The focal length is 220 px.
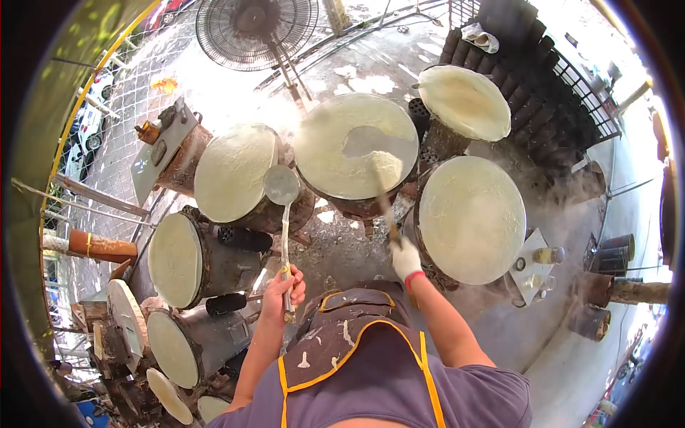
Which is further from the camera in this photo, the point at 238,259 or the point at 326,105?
the point at 238,259

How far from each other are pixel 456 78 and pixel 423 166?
0.438m

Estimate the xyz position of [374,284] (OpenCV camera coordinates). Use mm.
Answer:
(105, 238, 749)

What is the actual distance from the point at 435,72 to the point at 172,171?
1.170 m

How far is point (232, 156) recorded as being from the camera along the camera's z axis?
0.704 m

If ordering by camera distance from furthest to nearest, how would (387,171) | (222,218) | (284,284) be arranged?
(222,218) → (387,171) → (284,284)

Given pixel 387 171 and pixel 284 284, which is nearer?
pixel 284 284

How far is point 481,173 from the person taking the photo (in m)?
0.586

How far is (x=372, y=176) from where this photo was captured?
0.625 m

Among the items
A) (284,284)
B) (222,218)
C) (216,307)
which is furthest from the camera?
(216,307)

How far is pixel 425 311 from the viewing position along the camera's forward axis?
444mm

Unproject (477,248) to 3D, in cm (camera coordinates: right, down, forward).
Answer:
(39.0, 9.2, 55.5)

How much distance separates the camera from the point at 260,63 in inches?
81.69

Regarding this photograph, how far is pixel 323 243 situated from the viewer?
1450mm

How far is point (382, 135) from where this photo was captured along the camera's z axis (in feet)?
2.145

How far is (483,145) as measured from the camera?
1414 mm

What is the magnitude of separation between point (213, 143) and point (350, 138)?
0.573m

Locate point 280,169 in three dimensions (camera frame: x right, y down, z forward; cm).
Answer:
(-15.4, -11.6, 50.5)

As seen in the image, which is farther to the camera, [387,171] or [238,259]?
[238,259]

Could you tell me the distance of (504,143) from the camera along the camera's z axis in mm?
1430

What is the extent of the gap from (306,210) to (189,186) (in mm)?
613

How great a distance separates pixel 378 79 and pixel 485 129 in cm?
148.0

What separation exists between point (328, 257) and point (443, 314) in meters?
1.123
